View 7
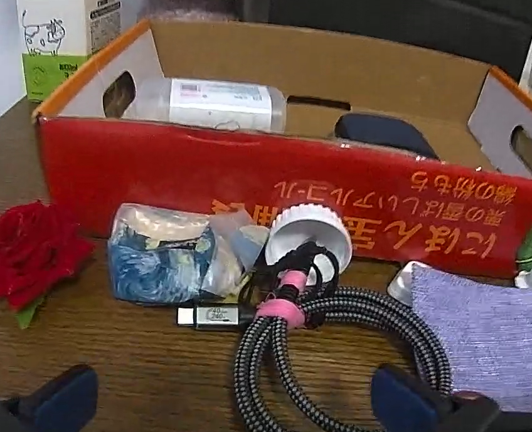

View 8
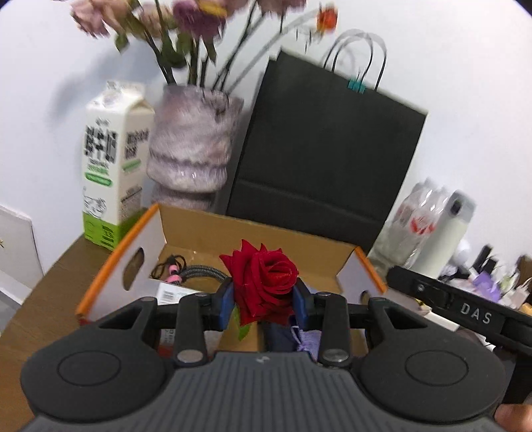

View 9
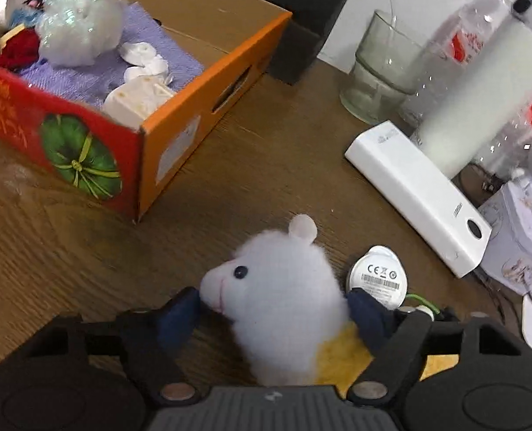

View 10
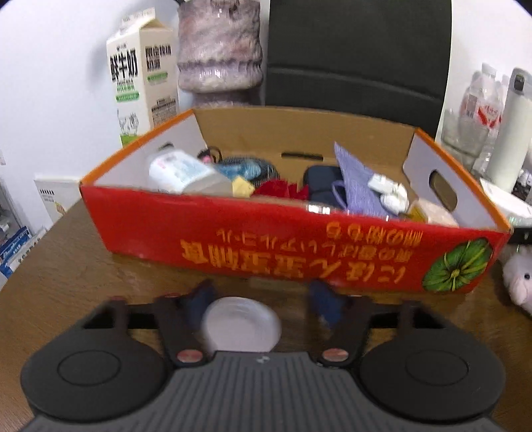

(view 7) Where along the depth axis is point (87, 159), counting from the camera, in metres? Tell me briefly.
Point (87, 159) sits about 0.215 m away.

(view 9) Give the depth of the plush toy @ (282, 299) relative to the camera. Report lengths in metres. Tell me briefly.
0.129 m.

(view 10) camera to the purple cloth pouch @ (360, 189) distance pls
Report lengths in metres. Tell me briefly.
I'd say 0.195 m.

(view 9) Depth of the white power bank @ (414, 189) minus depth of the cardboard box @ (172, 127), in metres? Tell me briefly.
My estimate is 0.098 m.

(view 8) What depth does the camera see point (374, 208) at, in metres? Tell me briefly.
Around 0.374 m.

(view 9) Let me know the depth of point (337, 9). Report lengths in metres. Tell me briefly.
0.257 m, roughly.

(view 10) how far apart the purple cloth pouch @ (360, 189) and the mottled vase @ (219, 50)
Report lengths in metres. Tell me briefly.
I get 0.256 m.

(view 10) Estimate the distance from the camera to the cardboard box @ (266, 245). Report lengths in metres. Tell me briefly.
About 0.147 m from the camera.

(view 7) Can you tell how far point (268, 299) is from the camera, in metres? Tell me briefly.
0.198 m or so.

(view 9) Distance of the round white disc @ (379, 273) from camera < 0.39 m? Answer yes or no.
yes

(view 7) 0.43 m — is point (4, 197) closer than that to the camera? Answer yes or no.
yes

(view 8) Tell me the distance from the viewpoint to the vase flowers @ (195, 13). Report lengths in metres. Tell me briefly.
0.175 m, roughly.

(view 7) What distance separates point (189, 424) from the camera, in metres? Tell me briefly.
It's roughly 0.165 m from the lens.

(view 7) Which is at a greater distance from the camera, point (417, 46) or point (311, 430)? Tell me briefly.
Farther: point (417, 46)

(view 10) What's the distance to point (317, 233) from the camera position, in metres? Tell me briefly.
Somewhere near 0.133 m.

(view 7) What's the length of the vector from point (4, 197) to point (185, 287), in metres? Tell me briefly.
Around 0.159 m, point to point.

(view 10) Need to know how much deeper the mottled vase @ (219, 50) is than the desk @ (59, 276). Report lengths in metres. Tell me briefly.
0.099 m behind.

